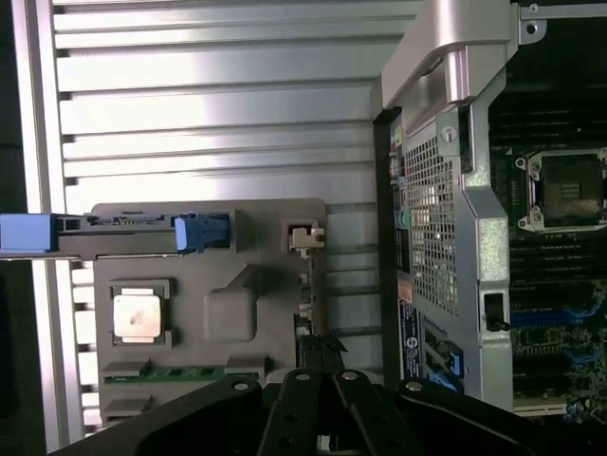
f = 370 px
Question: Is the spot at pixel (x=169, y=75) nearer the camera than the spot at pixel (x=456, y=327), or is it the reverse?
Answer: the spot at pixel (x=456, y=327)

Question: Is the spot at pixel (x=68, y=48) nearer the camera than the spot at pixel (x=137, y=244), or is it the reverse?
Answer: the spot at pixel (x=137, y=244)

Question: i need the depth for the spot at pixel (x=578, y=351)
(Unit: mm)
Answer: 346 millimetres

Question: How far away from the viewer does the spot at pixel (x=257, y=223) sit? (Unit: mm)
Answer: 352 millimetres

